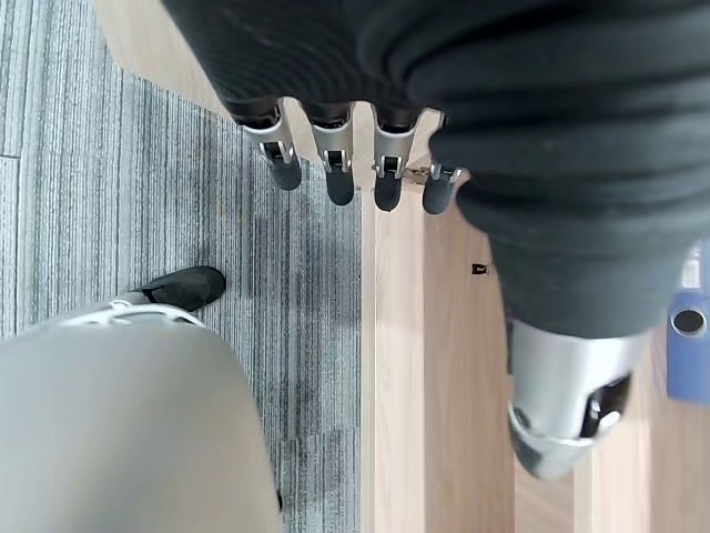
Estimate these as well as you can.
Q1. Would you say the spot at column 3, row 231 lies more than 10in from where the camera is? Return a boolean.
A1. True

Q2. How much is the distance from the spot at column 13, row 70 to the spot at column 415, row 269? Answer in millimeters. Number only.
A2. 676

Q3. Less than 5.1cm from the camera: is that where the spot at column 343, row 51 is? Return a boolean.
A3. False

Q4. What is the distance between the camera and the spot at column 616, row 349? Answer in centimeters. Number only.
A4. 6.4

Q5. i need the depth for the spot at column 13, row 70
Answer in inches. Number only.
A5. 18.7

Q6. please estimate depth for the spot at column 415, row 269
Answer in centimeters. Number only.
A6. 66.5

